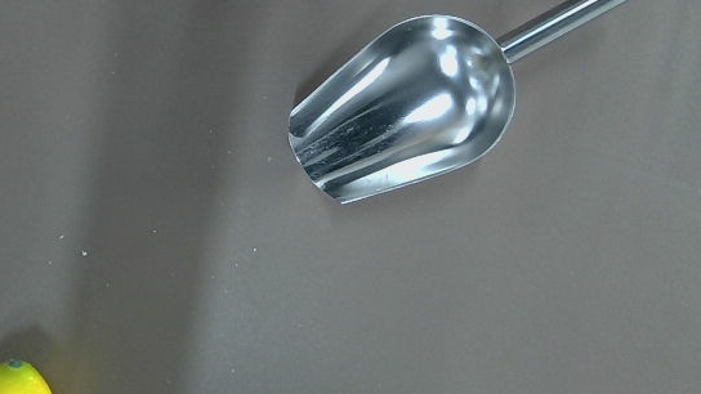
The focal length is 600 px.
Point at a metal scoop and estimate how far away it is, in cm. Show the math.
Pixel: (422, 103)
Opposite edges: (457, 18), (498, 140)
Size in the image = √((498 - 457)² + (140 - 18)²) = 129 px
Real size ≈ 8.1 cm
Depth = focal length · real size / size in the image = 600 · 8.1 / 129 = 37.7 cm
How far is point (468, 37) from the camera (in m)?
0.368
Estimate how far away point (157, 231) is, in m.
0.412
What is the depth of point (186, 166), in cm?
41.0
